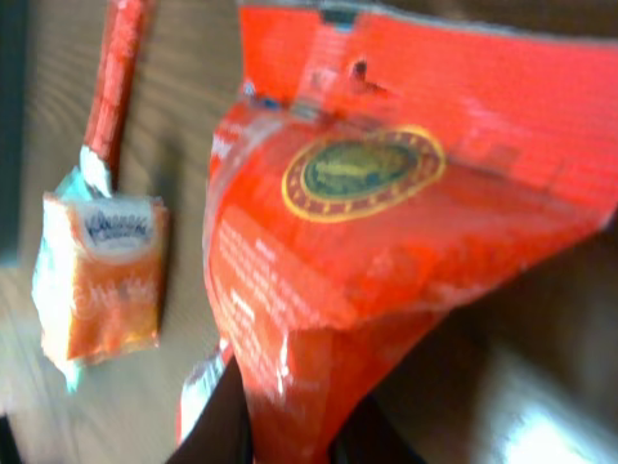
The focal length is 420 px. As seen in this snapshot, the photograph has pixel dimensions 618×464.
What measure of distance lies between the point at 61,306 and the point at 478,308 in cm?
16.3

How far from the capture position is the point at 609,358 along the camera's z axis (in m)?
0.09

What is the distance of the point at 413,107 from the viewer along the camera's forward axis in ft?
0.34

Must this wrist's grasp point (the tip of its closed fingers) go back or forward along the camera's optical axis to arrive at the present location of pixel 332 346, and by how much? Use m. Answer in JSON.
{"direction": "back", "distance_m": 0.029}

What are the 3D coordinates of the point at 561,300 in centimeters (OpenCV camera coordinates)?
(5.4, 1.5, 9.2)

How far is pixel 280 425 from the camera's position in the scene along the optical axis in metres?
0.07

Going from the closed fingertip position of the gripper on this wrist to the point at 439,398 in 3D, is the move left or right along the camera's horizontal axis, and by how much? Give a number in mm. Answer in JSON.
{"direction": "right", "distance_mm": 41}

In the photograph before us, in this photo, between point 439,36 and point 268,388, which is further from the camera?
point 439,36

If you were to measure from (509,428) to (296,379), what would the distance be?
0.06m

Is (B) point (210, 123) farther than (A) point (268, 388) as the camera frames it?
Yes

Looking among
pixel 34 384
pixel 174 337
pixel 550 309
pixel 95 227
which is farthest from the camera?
pixel 34 384

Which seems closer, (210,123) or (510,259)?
(510,259)

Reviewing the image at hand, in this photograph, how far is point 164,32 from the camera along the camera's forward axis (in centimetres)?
20.1

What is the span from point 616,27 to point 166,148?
0.18 m

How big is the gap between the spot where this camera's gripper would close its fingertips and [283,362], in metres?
0.03

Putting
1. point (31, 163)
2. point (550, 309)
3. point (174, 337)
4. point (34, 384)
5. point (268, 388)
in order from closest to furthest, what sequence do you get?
point (268, 388)
point (550, 309)
point (174, 337)
point (31, 163)
point (34, 384)

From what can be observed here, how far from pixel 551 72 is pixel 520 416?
2.94 inches

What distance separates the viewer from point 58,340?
0.18 meters

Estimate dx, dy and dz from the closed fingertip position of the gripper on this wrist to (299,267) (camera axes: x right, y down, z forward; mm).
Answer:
(5, -28, -21)

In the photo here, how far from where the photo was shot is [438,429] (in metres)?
0.11

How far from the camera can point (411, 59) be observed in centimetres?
10.3

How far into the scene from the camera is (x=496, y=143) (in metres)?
0.09

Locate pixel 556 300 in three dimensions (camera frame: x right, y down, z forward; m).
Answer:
(0.053, 0.015, 0.093)

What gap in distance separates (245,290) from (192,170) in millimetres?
121

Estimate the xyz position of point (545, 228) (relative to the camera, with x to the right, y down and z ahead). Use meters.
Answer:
(0.044, -0.001, 0.081)

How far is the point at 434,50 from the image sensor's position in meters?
0.10
